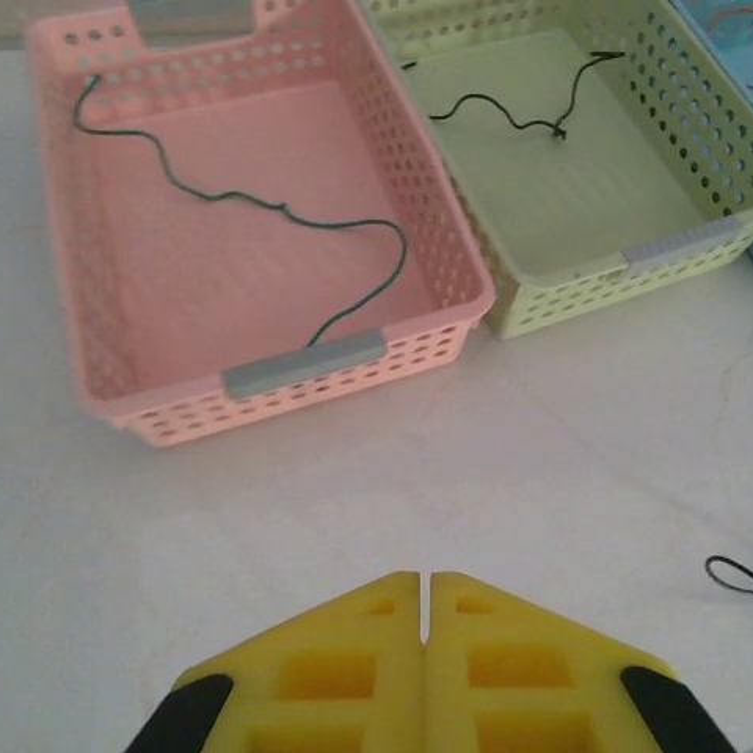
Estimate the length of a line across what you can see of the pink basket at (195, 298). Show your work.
True span ≈ 21.1 cm
Edge pixels: (53, 242), (442, 169)
Span in pixels = √((442 - 53)² + (242 - 169)²) = 396 px
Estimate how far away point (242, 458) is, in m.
0.36
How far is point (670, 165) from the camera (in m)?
0.47
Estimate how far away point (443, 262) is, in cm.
37.1
